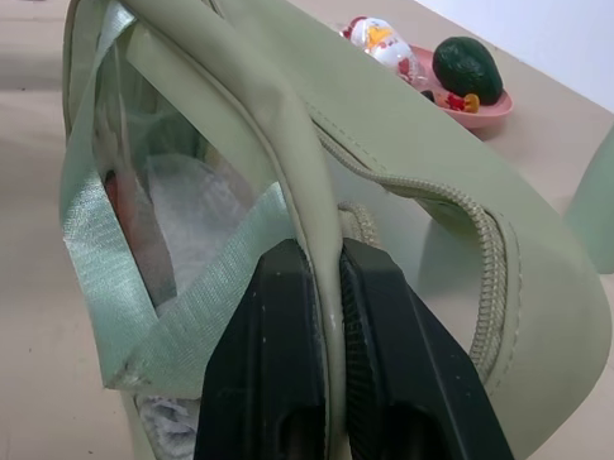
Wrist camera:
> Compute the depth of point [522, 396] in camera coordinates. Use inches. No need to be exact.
4 in from the camera.
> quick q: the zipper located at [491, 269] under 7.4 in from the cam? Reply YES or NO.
YES.
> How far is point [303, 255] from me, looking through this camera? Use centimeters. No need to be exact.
Roughly 9 cm.
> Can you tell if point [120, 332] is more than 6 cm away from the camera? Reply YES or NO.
YES.
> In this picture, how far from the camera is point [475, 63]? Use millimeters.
The depth is 536 mm.
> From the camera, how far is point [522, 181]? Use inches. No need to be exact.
Roughly 5 in.
